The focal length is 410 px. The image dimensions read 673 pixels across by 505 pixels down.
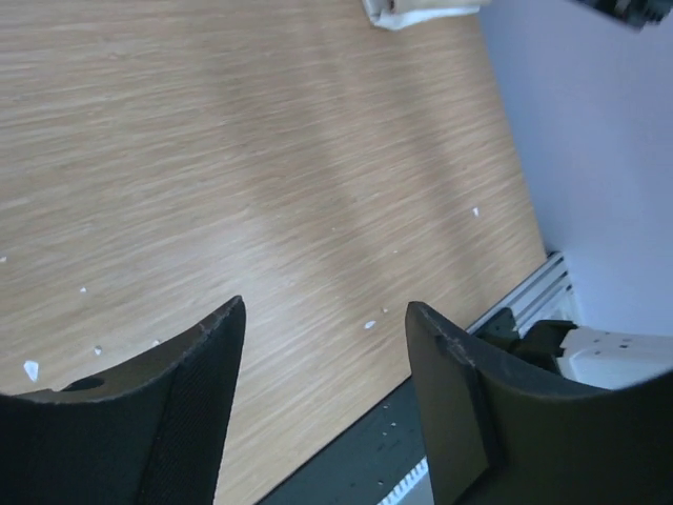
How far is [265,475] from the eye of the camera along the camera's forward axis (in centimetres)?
43.0

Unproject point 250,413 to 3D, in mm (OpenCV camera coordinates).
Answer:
(-90, 164, 425)

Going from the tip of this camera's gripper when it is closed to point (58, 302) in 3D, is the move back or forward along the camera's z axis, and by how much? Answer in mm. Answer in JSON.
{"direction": "forward", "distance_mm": 188}

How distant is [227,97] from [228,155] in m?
0.062

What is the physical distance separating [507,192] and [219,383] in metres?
0.695

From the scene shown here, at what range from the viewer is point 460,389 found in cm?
9.0

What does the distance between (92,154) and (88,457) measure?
372 mm

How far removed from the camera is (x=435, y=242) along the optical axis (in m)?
0.600

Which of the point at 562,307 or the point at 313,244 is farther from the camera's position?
the point at 562,307

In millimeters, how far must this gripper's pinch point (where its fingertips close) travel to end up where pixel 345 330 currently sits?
358

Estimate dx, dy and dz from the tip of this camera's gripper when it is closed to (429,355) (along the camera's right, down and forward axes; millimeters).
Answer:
(29, 10, -34)

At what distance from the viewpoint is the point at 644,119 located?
24.04 inches

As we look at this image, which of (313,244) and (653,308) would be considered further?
(653,308)

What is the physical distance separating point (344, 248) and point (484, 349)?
0.413m

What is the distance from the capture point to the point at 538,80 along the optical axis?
2.274ft

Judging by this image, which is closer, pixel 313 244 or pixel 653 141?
pixel 313 244

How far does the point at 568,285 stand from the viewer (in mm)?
803

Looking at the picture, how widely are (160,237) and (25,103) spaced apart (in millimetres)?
149

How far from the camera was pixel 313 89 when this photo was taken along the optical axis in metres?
0.497

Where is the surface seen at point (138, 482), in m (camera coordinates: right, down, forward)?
(-0.033, 0.038, 0.068)

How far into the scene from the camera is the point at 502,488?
7.4 centimetres

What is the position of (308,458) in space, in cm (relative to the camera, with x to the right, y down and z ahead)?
(-3.2, 22.8, 46.0)

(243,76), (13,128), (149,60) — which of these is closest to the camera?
(13,128)

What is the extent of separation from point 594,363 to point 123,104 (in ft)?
1.824

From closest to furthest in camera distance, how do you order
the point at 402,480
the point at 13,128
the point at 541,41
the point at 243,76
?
the point at 13,128, the point at 243,76, the point at 402,480, the point at 541,41

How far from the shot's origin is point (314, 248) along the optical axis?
483 mm

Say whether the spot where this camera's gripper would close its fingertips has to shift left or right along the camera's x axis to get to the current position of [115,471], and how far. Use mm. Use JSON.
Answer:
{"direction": "left", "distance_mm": 31}
